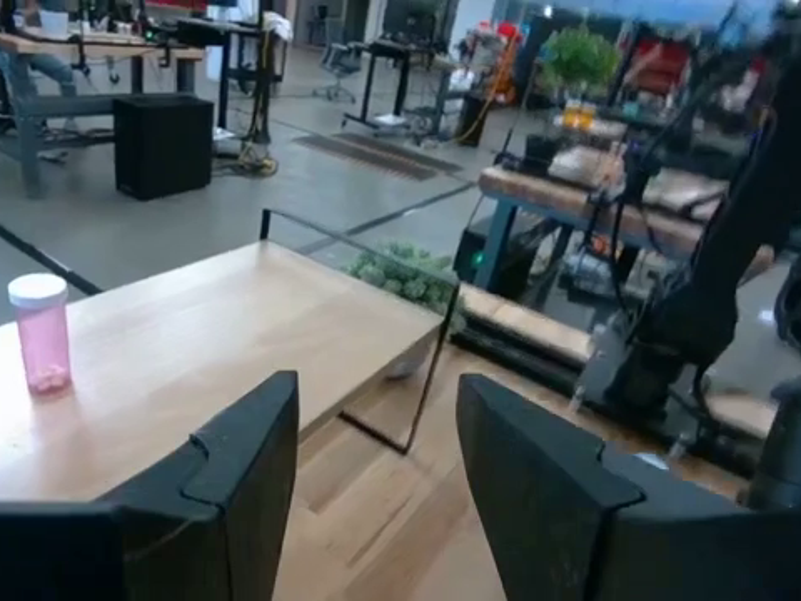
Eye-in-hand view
<question>Hooking the pink bottle at (37, 291) and towing it rightward across the picture would take it which way, toward the centre or away from the centre?</question>
<answer>Toward the centre.</answer>
<question>Would rotating the camera to the right push the pink bottle at (37, 291) further from the centre of view?</question>
<answer>Yes.</answer>
